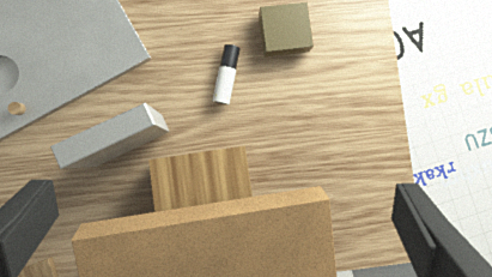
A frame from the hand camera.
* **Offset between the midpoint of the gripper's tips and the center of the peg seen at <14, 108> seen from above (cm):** 17.3 centimetres
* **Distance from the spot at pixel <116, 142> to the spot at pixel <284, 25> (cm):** 17.0 centimetres
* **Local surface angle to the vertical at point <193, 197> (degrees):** 90°
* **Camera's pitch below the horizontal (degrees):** 86°
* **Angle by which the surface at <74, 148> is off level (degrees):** 0°
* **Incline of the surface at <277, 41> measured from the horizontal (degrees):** 0°
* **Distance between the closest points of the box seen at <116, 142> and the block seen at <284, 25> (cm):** 10.2 centimetres
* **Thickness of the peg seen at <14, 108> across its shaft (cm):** 1.0 centimetres
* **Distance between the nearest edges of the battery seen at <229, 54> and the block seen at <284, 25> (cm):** 2.0 centimetres
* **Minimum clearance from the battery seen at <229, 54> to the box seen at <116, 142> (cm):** 4.4 centimetres
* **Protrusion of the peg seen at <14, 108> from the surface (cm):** 0.9 centimetres
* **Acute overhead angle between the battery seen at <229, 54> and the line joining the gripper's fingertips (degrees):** 79°
